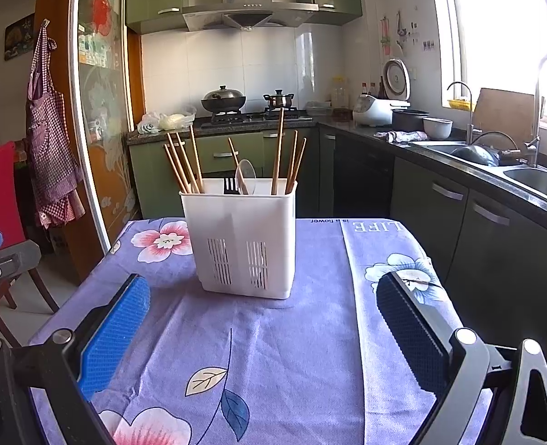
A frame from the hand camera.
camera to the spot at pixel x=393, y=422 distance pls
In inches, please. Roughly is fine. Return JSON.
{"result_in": 8}

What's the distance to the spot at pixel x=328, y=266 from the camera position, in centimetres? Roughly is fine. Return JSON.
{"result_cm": 45}

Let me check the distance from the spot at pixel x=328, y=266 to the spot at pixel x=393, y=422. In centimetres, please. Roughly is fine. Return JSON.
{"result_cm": 28}

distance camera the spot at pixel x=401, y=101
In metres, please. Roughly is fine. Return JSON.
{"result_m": 1.39}

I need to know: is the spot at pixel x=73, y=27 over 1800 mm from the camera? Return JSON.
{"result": false}

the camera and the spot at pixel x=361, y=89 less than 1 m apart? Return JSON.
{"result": false}

